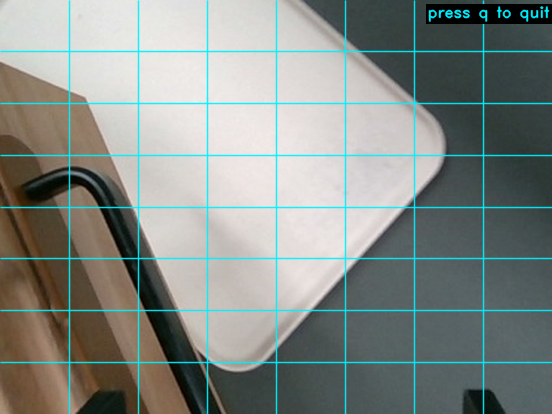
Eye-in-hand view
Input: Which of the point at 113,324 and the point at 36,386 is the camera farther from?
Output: My answer is the point at 113,324.
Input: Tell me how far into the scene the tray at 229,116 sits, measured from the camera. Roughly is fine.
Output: About 0.49 m from the camera.
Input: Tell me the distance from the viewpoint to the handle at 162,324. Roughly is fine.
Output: The camera is 0.20 m from the handle at 162,324.
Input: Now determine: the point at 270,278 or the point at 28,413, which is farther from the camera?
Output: It would be the point at 270,278.
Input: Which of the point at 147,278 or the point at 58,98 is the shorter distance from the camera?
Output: The nearer one is the point at 147,278.
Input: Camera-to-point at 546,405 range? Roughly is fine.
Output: 0.45 m or so.
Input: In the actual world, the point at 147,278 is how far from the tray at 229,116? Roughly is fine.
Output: Estimated: 0.30 m.
